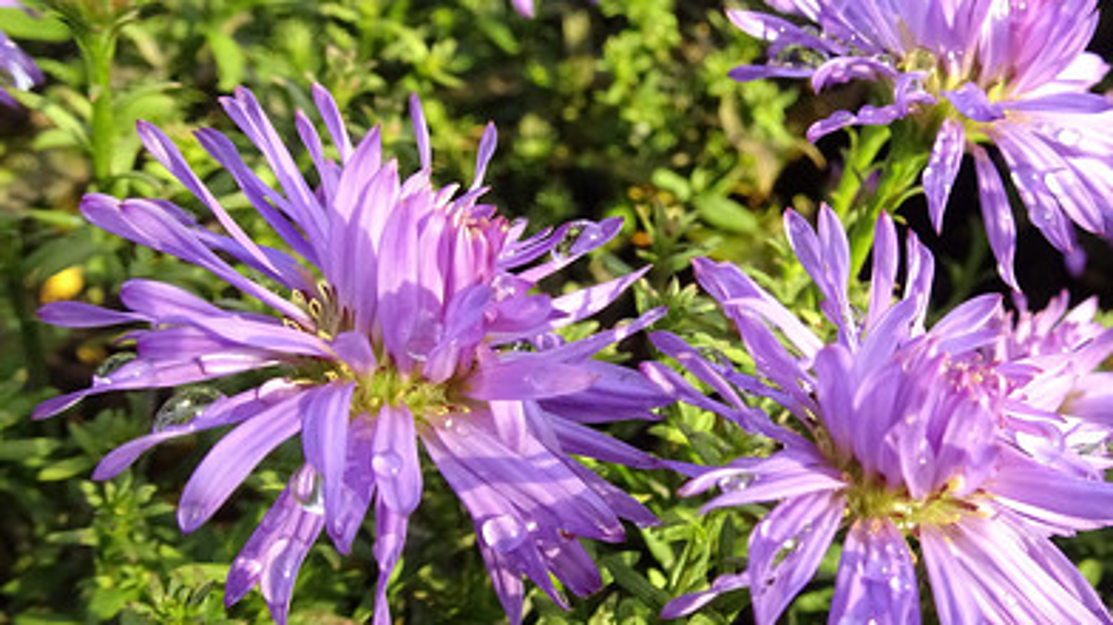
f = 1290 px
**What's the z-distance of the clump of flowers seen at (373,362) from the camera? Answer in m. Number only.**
0.083

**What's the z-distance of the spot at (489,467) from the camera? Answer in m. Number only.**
0.083

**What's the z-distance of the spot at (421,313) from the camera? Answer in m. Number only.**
0.081

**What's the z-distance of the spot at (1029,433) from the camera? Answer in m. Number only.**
0.087

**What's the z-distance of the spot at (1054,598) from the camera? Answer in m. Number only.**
0.083

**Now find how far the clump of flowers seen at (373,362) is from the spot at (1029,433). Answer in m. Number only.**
0.043

